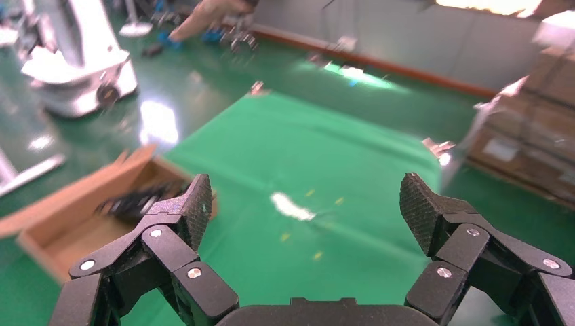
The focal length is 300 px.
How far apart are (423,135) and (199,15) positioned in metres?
2.476

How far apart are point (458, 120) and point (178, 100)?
232.1cm

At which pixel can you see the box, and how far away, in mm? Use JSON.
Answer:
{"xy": [61, 234], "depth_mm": 501}

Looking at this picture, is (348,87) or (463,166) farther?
(348,87)

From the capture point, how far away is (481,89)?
9.260ft

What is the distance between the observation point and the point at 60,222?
1.638 ft

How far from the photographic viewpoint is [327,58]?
319.5cm

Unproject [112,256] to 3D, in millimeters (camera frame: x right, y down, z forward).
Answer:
(-58, 30, 97)

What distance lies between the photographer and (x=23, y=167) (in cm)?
168.8

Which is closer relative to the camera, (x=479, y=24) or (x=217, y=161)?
(x=217, y=161)

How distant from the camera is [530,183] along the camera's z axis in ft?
5.673

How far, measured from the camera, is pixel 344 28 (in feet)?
10.331

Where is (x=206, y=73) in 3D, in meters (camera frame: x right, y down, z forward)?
(-0.763, -0.867, 2.749)

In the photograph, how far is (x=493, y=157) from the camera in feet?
5.888

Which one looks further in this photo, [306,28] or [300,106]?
[306,28]

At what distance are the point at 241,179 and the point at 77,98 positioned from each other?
2.007m

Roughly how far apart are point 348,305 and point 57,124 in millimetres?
2513

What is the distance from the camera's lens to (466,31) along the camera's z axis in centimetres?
263.7
